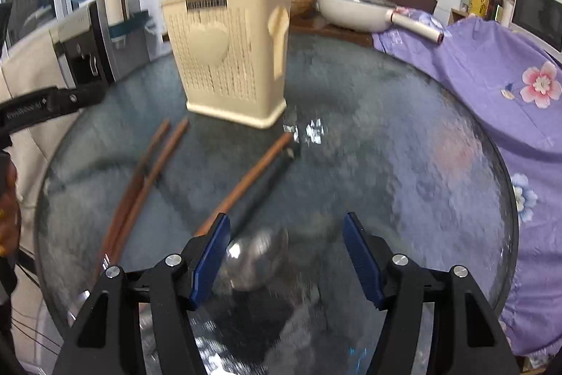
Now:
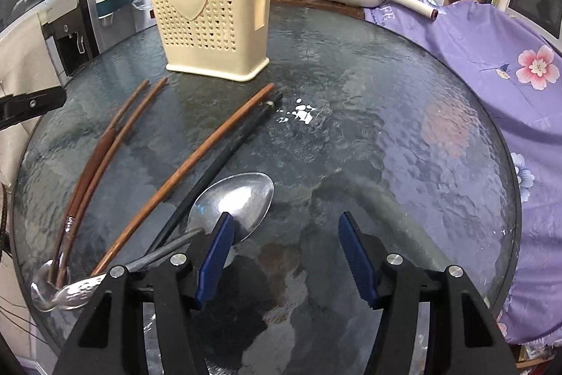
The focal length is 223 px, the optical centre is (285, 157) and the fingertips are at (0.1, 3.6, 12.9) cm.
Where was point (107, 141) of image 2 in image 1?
[138, 182]
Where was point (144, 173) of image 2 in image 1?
[176, 217]
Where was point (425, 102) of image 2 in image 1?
[432, 128]
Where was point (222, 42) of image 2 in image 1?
[243, 89]
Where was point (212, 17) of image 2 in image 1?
[233, 63]
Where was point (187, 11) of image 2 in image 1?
[208, 58]
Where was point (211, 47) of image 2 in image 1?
[231, 93]
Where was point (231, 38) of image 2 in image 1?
[251, 85]
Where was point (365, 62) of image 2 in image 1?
[374, 91]
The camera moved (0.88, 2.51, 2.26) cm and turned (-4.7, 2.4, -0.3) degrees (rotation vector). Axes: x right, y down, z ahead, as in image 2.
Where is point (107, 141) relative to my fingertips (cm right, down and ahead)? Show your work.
Same point in image 1: (138, 182)
Lens distortion: too large to triangulate
Depth by eye ~ 15.2 cm
Right of the camera ~ -15.9 cm
Down from the camera ~ -1.4 cm
From the fingertips = (right, down, depth) - fingertips = (-15.9, -1.4, 15.2) - (0.1, 3.6, 12.9) = (-16.0, -5.0, 2.3) cm
Is that point where the fingertips would close? no
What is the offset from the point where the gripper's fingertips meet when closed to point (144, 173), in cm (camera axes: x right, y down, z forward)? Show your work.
Same point in image 1: (176, 217)
Lens distortion: too large to triangulate
Depth by eye ~ 14.8 cm
Right of the camera ~ -11.0 cm
Down from the camera ~ 1.2 cm
From the fingertips = (right, down, depth) - fingertips = (-11.0, 1.2, 14.8) - (0.1, 3.6, 12.9) = (-11.1, -2.4, 1.9) cm
Is that point where the fingertips would close? no
